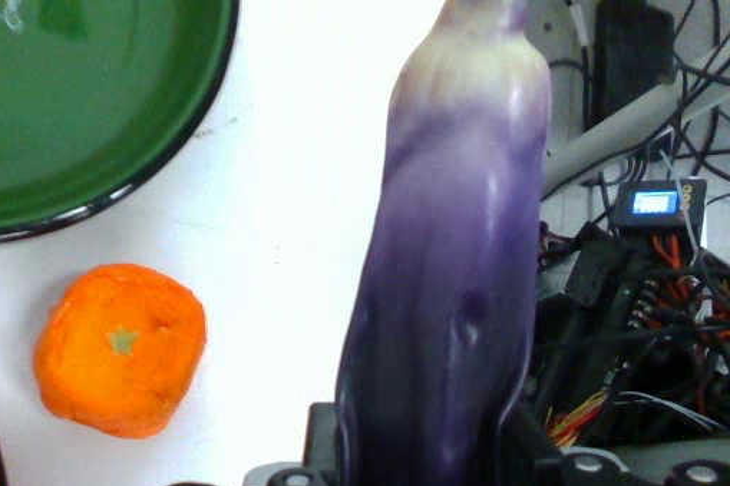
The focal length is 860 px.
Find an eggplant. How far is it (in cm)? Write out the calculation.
Pixel: (435, 357)
Opposite edges: (360, 279), (534, 295)
Size in the image = √((534 − 360)² + (295 − 279)²) = 175 px
Real size ≈ 3.3 cm
Depth = focal length × real size ÷ size in the image = 860 × 3.3 ÷ 175 = 16.2 cm
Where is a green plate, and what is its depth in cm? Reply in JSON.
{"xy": [27, 113], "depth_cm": 33.5}
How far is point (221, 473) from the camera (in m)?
0.337
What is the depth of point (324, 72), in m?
0.380
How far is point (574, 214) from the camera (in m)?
1.026
